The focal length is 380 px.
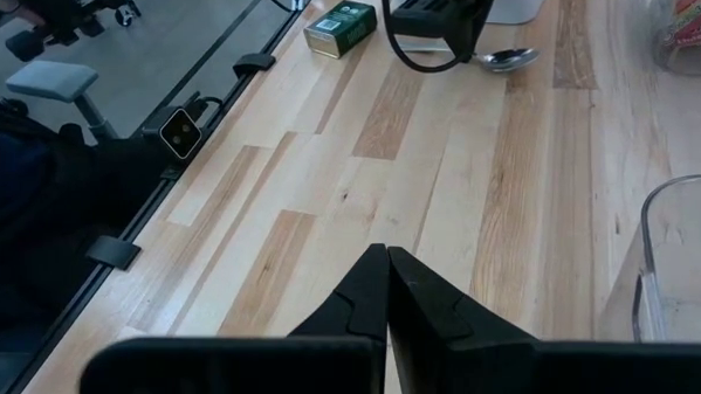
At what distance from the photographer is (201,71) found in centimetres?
226.9

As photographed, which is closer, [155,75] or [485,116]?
[485,116]

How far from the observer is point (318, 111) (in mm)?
434

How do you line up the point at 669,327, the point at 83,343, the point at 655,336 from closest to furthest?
the point at 655,336, the point at 669,327, the point at 83,343

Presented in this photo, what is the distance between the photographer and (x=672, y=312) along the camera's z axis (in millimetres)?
233

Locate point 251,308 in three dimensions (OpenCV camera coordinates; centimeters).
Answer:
(-7.9, 8.8, 30.1)

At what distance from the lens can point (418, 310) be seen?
2.76 inches

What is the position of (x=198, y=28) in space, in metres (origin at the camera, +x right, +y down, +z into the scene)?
(-1.068, -1.183, 2.667)

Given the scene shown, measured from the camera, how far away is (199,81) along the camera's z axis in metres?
2.199

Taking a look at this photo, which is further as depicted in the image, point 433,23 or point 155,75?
point 155,75

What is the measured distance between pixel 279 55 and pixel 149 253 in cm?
31.7

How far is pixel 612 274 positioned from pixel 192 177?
1.286 feet

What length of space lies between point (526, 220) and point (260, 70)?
39.1cm

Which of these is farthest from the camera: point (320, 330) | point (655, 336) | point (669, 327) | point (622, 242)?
point (622, 242)

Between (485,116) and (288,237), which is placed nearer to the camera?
(288,237)

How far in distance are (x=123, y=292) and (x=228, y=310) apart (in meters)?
0.111

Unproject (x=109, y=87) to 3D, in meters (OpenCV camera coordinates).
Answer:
(-1.536, -0.701, 2.419)

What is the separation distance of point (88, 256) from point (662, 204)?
0.442 m

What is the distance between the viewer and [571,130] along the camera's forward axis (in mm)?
337

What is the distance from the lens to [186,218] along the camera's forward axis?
379 mm

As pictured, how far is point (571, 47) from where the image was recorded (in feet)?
1.328

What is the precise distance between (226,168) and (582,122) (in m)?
0.352

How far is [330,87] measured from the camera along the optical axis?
459 millimetres
